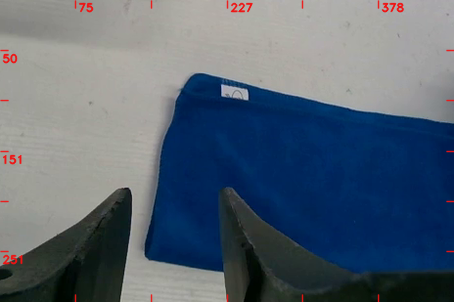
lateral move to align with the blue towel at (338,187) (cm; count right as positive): +13.3
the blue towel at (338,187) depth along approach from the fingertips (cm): 10.4
